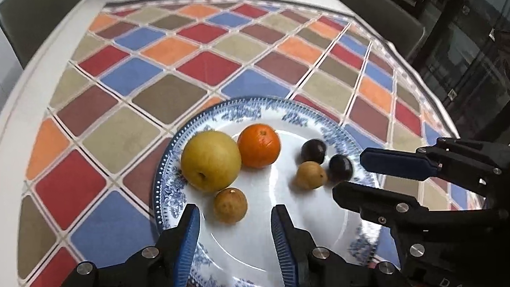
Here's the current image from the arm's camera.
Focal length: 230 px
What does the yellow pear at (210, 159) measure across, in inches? Around 1.8 in
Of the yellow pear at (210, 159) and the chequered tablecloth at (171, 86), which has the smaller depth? The yellow pear
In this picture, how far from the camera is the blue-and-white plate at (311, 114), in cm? Around 24.7 cm
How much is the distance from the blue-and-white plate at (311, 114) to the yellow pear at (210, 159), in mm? Around 142 mm
